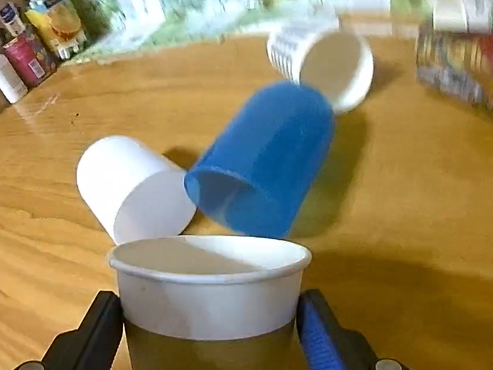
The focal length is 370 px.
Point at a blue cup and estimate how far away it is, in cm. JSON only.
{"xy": [253, 181], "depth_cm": 18.8}
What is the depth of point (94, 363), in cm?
8.6
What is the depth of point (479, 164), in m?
0.207
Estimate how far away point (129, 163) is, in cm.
23.3
